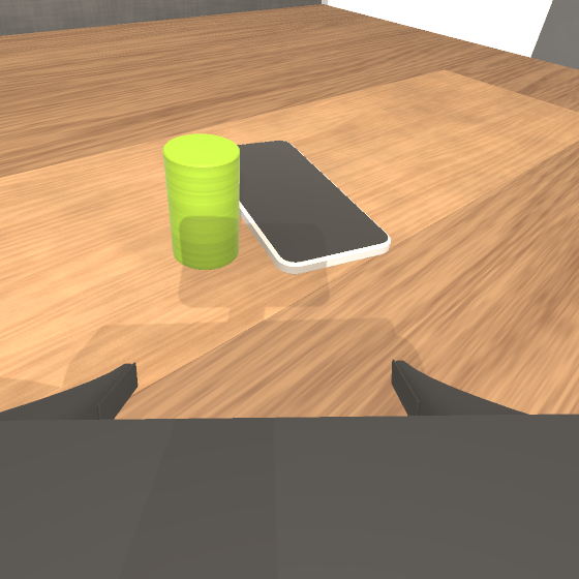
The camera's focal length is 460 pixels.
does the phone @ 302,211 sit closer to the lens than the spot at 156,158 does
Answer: Yes.
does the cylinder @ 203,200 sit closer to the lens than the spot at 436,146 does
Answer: Yes.
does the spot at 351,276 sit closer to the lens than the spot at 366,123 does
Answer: Yes.
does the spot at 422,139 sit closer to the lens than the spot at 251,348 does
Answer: No.
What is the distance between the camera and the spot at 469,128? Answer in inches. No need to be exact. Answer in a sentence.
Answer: Looking through the camera, the spot at 469,128 is about 18 inches away.
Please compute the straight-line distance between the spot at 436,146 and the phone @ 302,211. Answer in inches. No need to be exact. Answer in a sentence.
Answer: Going straight from the spot at 436,146 to the phone @ 302,211 covers 7 inches.
